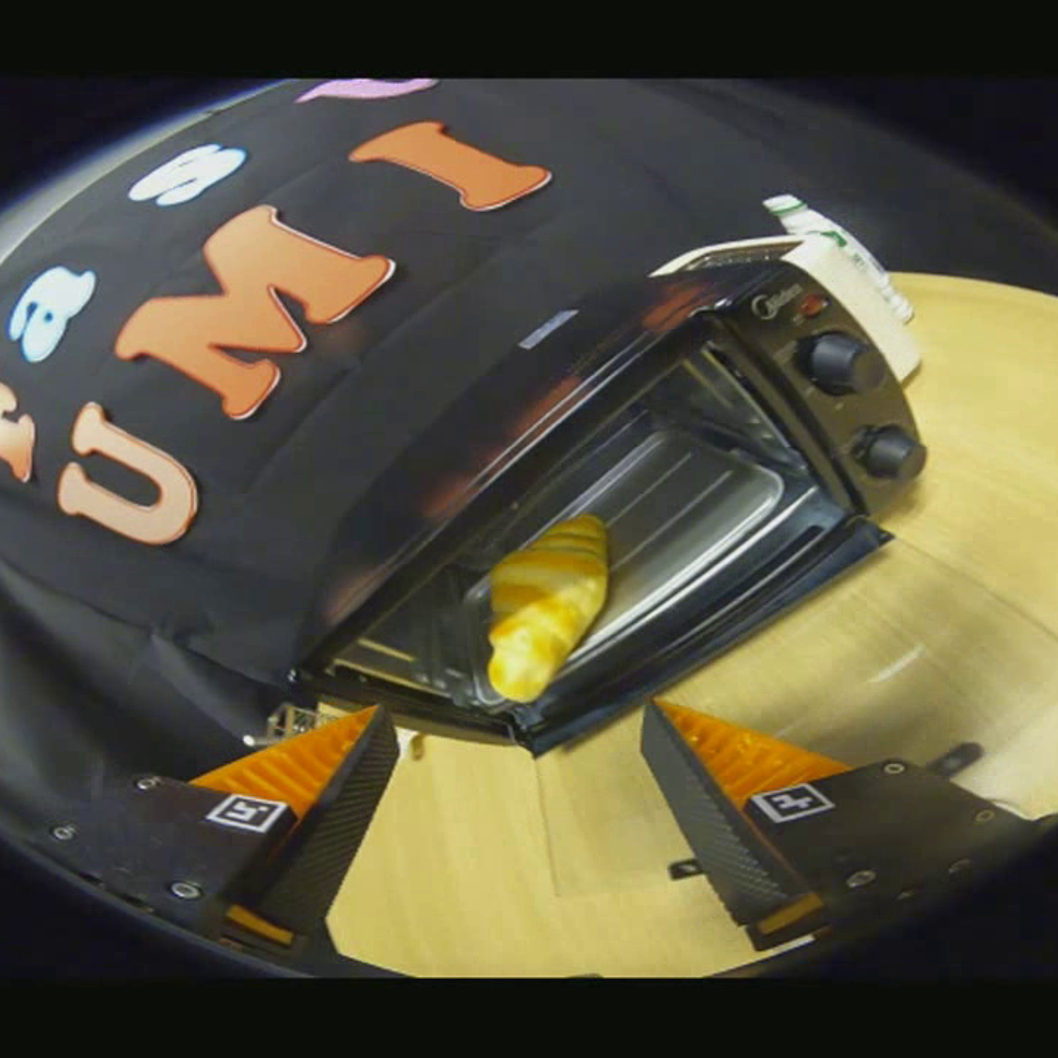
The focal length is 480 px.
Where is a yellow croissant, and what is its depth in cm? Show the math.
Position in the image: (550, 603)
Opposite edges: (491, 606), (602, 610)
Size in pixels = sqrt((602 - 491)^2 + (610 - 606)^2) = 111 px
Real size ≈ 6.6 cm
Depth = focal length * real size / size in pixels = 480 * 6.6 / 111 = 28.5 cm
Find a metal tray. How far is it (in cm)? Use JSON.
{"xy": [694, 516], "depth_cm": 26.2}
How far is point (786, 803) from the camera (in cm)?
7.5
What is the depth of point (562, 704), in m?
0.300
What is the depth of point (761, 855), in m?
0.061
